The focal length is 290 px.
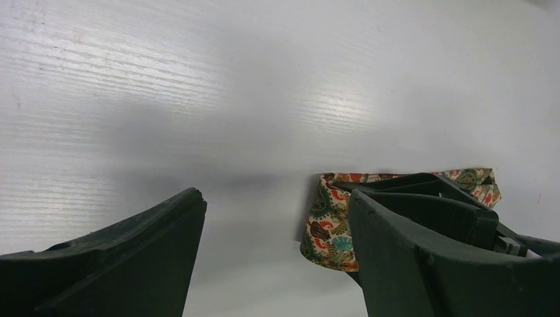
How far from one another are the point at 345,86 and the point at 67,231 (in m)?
0.216

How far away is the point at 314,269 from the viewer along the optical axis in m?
0.254

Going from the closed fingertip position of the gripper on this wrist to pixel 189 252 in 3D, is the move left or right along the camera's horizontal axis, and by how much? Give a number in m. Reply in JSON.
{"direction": "left", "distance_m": 0.037}

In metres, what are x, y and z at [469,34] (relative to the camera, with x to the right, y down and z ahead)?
(0.191, -0.132, 0.293)

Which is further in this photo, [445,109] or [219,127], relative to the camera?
[445,109]

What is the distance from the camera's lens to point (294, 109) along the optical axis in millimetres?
217

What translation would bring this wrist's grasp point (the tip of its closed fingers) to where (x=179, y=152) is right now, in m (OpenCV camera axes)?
(-0.063, -0.022, 0.037)

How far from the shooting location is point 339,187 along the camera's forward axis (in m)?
0.223

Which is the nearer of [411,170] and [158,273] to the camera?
[158,273]

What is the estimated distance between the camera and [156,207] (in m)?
0.114

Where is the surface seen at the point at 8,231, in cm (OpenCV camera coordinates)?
(-14.9, 3.8, 15.3)

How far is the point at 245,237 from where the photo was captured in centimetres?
21.8

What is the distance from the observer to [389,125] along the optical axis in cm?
26.4

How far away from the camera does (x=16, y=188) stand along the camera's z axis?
0.152m

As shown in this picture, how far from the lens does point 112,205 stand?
17.4 centimetres

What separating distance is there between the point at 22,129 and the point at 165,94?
0.074 m

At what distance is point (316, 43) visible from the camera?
8.53 inches

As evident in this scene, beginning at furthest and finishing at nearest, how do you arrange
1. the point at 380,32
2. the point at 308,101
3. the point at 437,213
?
1. the point at 380,32
2. the point at 308,101
3. the point at 437,213

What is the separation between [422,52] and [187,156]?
0.232 meters

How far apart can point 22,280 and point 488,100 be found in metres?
0.405

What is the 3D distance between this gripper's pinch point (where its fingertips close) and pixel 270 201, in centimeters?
7.4

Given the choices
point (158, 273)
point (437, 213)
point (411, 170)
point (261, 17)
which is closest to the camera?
point (158, 273)

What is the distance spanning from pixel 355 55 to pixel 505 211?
329 mm

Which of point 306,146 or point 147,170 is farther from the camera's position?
point 306,146

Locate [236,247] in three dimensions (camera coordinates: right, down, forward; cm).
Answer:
(-3.6, 6.4, 21.6)

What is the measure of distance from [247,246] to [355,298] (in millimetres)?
138

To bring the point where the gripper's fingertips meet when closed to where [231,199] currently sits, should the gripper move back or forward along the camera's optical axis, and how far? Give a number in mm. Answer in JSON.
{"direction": "forward", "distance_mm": 58}
